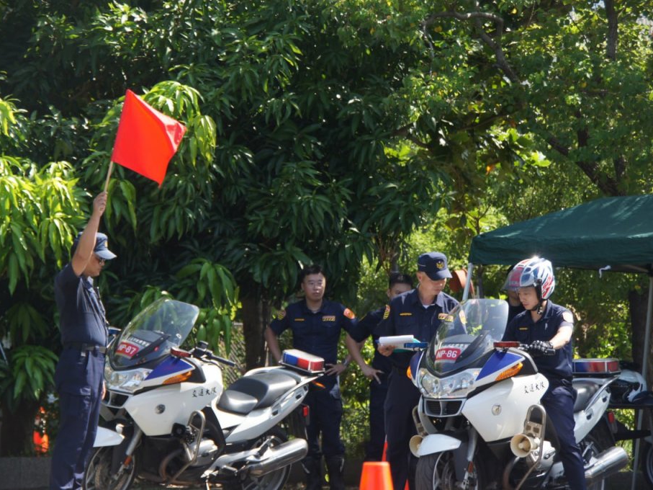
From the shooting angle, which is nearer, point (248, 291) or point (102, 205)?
point (102, 205)

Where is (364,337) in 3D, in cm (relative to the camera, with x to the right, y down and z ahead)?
(32, 77, 1602)

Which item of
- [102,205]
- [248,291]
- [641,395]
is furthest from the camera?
[248,291]

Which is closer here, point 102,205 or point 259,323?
point 102,205

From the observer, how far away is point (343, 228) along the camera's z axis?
18835 mm

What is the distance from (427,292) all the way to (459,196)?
29.3 ft

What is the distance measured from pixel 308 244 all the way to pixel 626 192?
11.2ft

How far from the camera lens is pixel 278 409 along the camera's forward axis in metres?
14.8

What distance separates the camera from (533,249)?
15.5 m

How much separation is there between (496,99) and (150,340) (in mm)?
8240

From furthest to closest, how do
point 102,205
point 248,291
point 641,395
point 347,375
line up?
point 347,375 → point 248,291 → point 641,395 → point 102,205

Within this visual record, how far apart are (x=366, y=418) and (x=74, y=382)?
34.6 ft

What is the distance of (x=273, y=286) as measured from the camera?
735 inches

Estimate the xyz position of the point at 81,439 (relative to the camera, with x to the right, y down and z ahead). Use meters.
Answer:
(-1.54, 1.22, 12.14)

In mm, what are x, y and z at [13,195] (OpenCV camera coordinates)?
(-2376, -374, 14653)

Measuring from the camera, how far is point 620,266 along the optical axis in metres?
16.8

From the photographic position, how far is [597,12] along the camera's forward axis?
67.4ft

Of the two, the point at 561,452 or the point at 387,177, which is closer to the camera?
the point at 561,452

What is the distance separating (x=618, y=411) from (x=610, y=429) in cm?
1068

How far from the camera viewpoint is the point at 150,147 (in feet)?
44.2

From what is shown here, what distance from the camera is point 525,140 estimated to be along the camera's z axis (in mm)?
22846

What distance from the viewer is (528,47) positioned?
65.6ft

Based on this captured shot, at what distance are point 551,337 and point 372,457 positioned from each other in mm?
4001
